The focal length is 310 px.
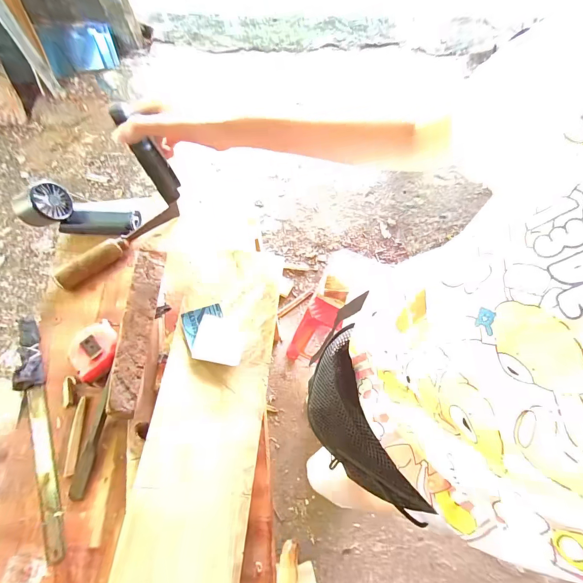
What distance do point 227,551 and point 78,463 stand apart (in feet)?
0.70

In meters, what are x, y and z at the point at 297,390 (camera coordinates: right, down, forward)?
(0.023, 0.408, 1.289)

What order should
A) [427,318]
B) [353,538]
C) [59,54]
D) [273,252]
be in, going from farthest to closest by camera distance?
[59,54] > [273,252] > [353,538] > [427,318]

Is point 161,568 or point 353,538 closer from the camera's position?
point 161,568

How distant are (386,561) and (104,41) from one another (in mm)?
2713

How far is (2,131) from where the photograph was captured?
5.646ft

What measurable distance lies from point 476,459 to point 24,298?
1.93 meters

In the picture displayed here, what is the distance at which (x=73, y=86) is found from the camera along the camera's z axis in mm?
1764

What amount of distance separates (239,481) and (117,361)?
0.672 feet

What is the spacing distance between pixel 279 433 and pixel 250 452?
35.86 inches

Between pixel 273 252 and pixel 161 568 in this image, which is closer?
pixel 161 568

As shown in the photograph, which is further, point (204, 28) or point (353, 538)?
point (204, 28)

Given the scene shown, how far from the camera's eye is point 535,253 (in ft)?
0.59

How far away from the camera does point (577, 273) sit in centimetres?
16.2

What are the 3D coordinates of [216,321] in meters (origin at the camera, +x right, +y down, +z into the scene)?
(-0.102, 0.041, 0.428)

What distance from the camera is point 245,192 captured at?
5.200ft

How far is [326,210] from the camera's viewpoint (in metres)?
1.57

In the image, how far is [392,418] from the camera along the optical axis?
321mm

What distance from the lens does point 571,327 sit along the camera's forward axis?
6.49 inches

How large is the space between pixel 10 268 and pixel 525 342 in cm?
205.9

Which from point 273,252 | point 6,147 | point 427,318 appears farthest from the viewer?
point 6,147

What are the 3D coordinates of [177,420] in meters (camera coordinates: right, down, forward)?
(-0.135, 0.154, 0.373)

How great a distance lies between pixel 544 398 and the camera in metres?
0.17
